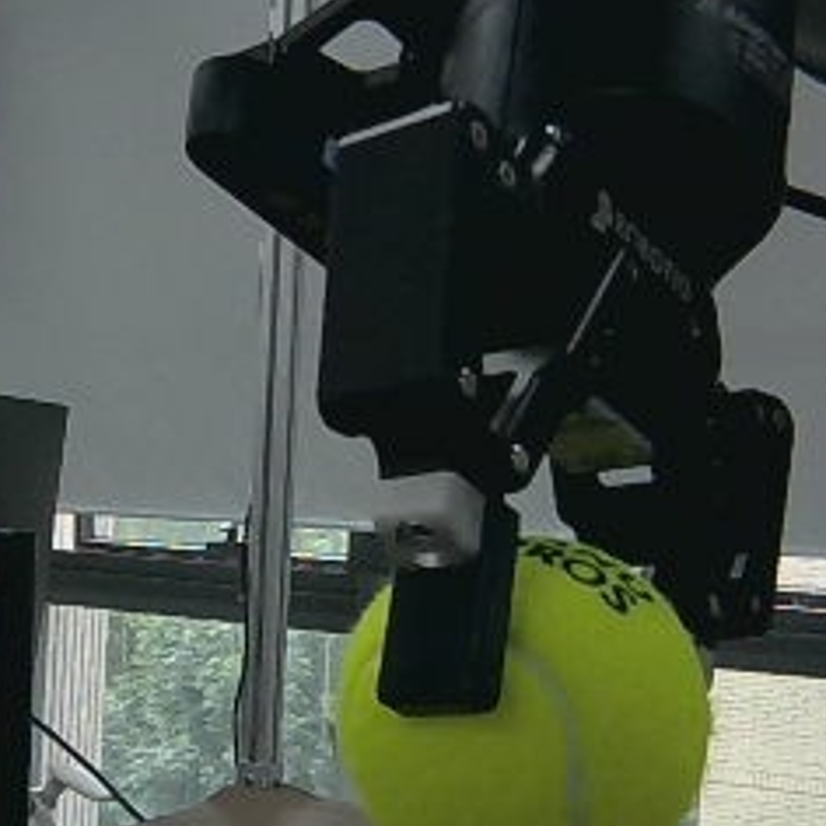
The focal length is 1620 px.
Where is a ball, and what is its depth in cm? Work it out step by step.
Position in the image: (544, 796)
Edges: (358, 788), (702, 659)
Apparent size = sqrt((702 - 358)^2 + (788 - 659)^2) = 367 px
Real size: about 6.8 cm
Depth = focal length * real size / apparent size = 1620 * 6.8 / 367 = 30.0 cm
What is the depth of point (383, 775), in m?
0.30
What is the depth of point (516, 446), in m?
0.29
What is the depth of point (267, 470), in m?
1.47
